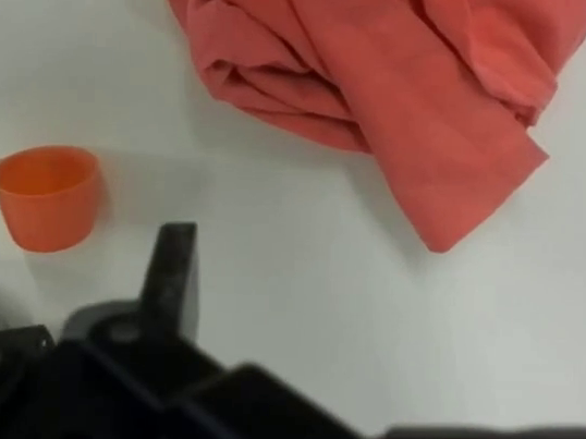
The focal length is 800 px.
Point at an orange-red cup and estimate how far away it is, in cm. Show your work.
Position in the image: (46, 180)
Endpoints: (37, 147), (63, 249)
Span in pixels = sqrt((63 - 37)^2 + (249 - 147)^2) = 105 px
Physical span: about 6.4 cm
Distance from the camera = focal length * physical span / span in pixels = 800 * 6.4 / 105 = 48.8 cm
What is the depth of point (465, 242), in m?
0.449
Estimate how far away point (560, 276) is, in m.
0.446
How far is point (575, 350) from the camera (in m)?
0.458
